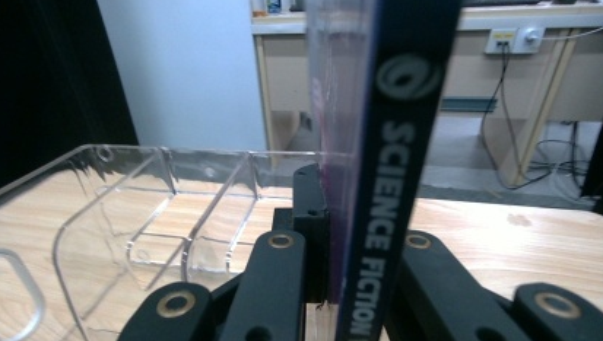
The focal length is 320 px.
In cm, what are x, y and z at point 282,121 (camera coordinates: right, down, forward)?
(-10.6, -27.4, 178.3)

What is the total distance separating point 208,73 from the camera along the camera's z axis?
1.526 meters

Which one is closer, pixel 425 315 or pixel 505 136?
pixel 425 315

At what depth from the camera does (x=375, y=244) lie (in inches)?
1.93

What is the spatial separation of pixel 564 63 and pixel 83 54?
1979 mm

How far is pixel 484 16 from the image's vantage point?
1194 mm

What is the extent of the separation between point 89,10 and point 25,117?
524 millimetres

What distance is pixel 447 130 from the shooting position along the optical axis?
203.2cm

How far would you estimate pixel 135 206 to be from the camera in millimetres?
276

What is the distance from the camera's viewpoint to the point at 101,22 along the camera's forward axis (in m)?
1.379

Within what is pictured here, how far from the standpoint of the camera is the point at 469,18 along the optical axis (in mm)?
1204

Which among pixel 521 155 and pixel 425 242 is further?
pixel 521 155

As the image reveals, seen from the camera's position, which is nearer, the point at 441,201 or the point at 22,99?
the point at 441,201

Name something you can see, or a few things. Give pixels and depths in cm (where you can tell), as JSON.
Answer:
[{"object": "book", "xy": [390, 171], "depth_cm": 4.2}, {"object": "clear organizer", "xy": [139, 214]}]

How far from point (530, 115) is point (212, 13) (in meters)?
1.458

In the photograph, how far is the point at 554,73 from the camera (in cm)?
125.8

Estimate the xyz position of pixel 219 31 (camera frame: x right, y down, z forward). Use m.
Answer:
(-0.366, -0.625, 1.416)

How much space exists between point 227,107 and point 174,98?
0.919 feet
